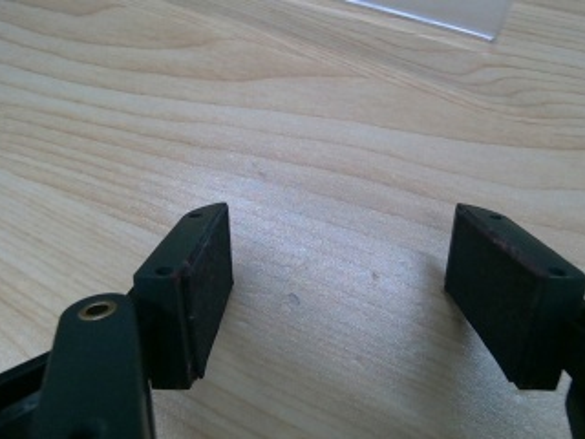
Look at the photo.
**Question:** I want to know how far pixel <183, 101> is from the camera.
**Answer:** Around 0.140 m.

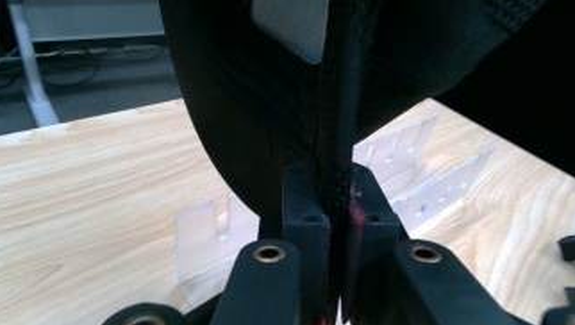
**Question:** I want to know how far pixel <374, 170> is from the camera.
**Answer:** Around 0.379 m.

